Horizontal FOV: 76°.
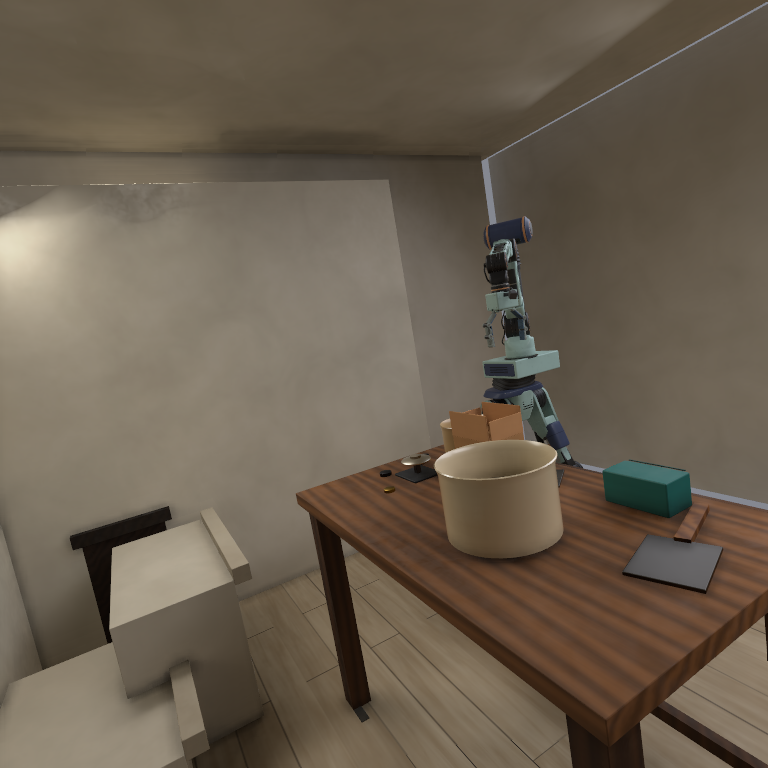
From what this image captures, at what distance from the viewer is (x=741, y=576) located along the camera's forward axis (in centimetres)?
82.8

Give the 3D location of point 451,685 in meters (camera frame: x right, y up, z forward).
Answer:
(0.239, -1.067, 1.725)

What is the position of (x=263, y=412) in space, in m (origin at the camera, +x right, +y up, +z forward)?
(-0.630, -0.149, 2.547)

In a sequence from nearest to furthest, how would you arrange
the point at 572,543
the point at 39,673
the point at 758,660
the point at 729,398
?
the point at 572,543 < the point at 758,660 < the point at 39,673 < the point at 729,398

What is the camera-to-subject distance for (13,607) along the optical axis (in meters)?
1.944

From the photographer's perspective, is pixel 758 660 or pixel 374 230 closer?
pixel 758 660

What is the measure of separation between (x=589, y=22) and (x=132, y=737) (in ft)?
9.750

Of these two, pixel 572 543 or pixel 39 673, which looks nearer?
pixel 572 543

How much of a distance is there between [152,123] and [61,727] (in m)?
2.336

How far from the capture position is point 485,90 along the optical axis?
8.073 ft

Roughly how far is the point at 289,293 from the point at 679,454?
2.508 meters

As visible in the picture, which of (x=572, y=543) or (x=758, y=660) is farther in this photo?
(x=758, y=660)

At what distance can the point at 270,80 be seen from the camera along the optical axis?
201.6cm

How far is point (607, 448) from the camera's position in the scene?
342.0cm

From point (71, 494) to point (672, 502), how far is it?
7.538 feet

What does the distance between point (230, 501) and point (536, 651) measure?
2.029 meters

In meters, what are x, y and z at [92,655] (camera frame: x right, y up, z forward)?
(-1.068, -0.994, 1.784)

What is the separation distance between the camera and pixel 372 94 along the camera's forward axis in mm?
2296

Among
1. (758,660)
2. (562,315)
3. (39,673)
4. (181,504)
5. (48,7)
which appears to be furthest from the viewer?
(562,315)

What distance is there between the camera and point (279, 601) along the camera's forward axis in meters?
2.461

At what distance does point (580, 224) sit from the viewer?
3233 mm

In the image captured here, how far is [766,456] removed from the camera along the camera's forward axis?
2561 millimetres

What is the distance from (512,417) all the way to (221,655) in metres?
1.261
